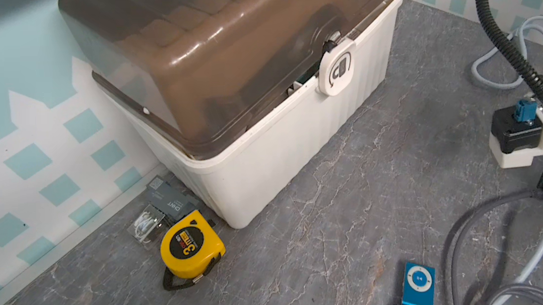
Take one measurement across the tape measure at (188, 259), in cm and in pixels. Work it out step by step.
Actual size: about 5.8 cm
Edge pixels: (167, 232), (202, 276)
Size in pixels = sqrt((202 - 167)^2 + (276 - 232)^2) = 56 px
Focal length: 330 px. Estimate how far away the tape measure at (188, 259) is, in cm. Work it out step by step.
Depth = focal length * actual size / size in pixels = 330 * 5.8 / 56 = 34.2 cm
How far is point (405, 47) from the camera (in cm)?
56.3
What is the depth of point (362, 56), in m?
0.387
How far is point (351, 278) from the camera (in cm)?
33.6
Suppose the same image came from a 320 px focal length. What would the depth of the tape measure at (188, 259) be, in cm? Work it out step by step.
Depth = focal length * actual size / size in pixels = 320 * 5.8 / 56 = 33.1 cm
